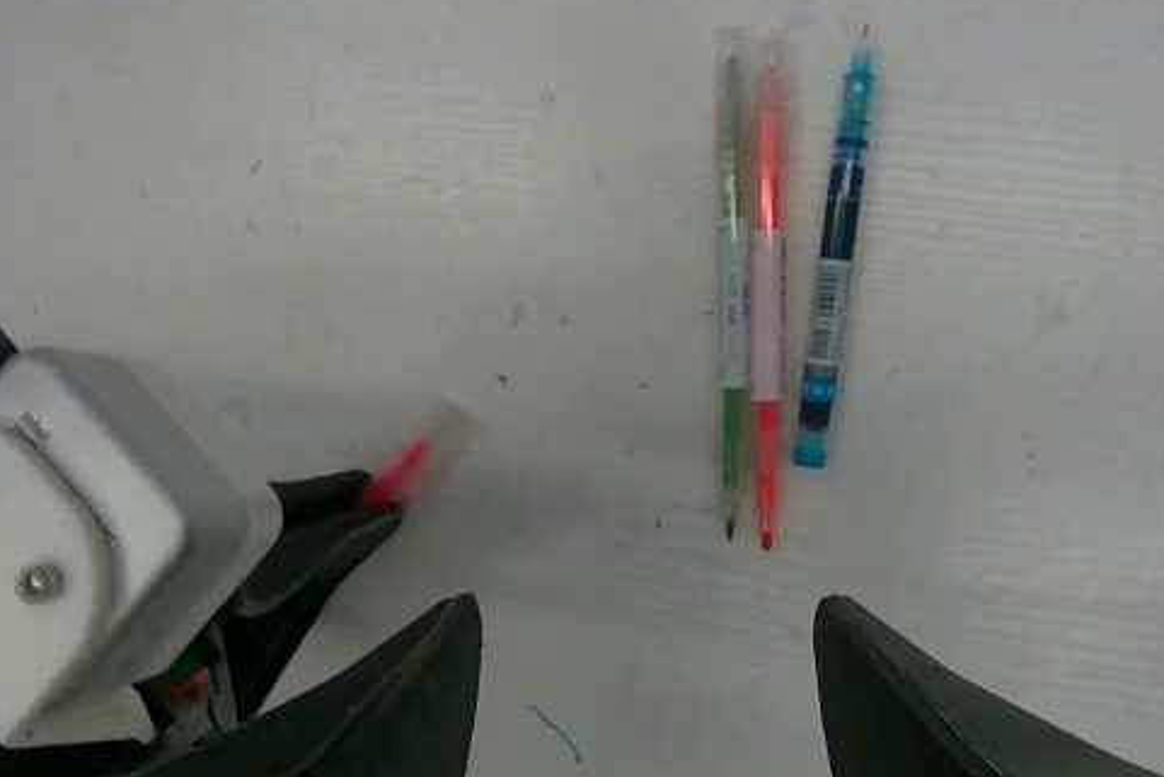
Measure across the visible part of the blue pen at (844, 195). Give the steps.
True span ~ 12.2 cm
Endpoints: (810, 465), (865, 30)
Apparent span = sqrt((865 - 810)**2 + (465 - 30)**2) = 438 px
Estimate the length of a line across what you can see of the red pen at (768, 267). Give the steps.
True span ~ 14.2 cm
Endpoints: (768, 54), (768, 550)
Apparent span = 550 - 54 = 496 px
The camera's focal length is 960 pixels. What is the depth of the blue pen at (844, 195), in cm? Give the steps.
Distance = focal length * true span / apparent span = 960 * 12.2 / 438 = 26.7 cm
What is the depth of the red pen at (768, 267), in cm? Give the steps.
Distance = focal length * true span / apparent span = 960 * 14.2 / 496 = 27.5 cm
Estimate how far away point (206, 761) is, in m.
0.08
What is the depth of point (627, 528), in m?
0.29
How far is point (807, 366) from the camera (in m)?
0.27
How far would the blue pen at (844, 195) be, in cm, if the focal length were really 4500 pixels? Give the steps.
Distance = focal length * true span / apparent span = 4500 * 12.2 / 438 = 125.3 cm
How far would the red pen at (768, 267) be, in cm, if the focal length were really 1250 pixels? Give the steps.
Distance = focal length * true span / apparent span = 1250 * 14.2 / 496 = 35.8 cm
